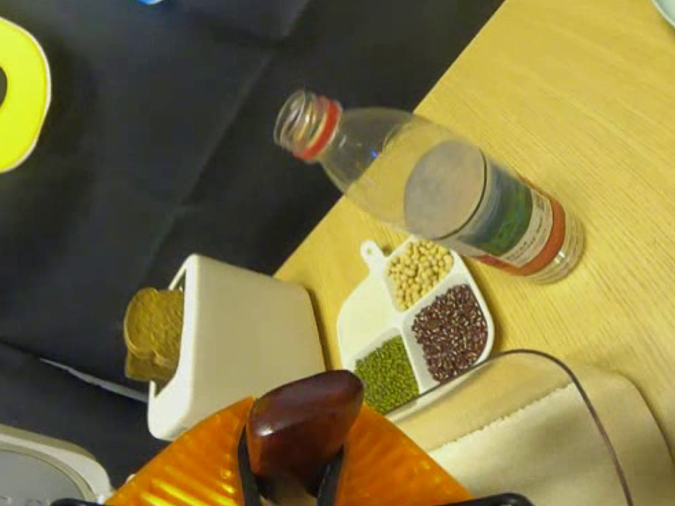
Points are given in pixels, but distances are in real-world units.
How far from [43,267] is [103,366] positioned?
0.911 ft

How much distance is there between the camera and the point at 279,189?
0.637m

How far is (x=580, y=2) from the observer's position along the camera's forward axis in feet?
1.014

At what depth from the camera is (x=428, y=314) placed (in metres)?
0.368

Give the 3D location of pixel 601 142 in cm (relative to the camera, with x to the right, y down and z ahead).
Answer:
(20.2, -8.7, 28.1)

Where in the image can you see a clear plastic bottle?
(447, 187)

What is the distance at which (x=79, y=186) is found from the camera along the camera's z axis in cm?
59.5

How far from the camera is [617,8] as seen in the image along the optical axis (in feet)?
0.890

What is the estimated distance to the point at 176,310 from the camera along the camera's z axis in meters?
0.421

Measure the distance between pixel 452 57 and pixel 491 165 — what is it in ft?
1.238

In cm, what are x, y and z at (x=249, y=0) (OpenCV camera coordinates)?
(-9.8, -34.1, 44.1)

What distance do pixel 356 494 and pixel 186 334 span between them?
329 mm

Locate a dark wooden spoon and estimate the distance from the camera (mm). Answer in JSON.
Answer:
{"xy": [303, 421], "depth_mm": 95}

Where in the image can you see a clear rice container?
(571,455)

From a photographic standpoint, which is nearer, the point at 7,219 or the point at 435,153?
the point at 435,153

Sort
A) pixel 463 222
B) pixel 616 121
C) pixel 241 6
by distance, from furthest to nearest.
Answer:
1. pixel 241 6
2. pixel 616 121
3. pixel 463 222

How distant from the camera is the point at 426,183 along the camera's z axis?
8.09 inches

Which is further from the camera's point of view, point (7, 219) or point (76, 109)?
point (7, 219)

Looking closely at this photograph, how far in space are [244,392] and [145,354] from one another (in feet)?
0.338

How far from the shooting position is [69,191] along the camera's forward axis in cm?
59.9
